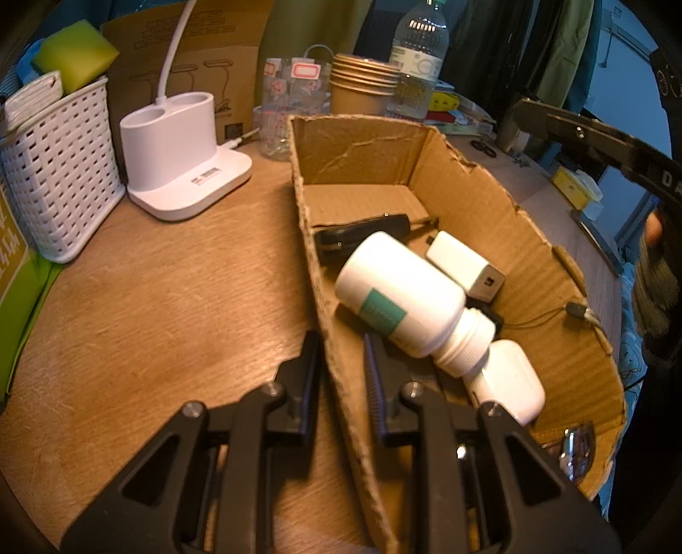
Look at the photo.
**Quick sanity check: the spot at pixel (272,310) more than 6 centimetres out from the camera?**
Yes

**What's the camera's distance to the spot at pixel (490,136)? Say it as you would aloud.**
Fifty-two centimetres

**From this vantage point, how far off is the spot at pixel (346,469)? Say it as you would aloud.**
Nine centimetres

**Which has the larger depth value, the spot at pixel (274,113) or the spot at pixel (245,361)?**
The spot at pixel (274,113)

**In this picture, how far from the camera is the spot at pixel (241,110)? Say it as you would aloud.**
Twenty-three centimetres

**The spot at pixel (383,105) — depth? Say it as you would aloud.**
Twenty-three centimetres

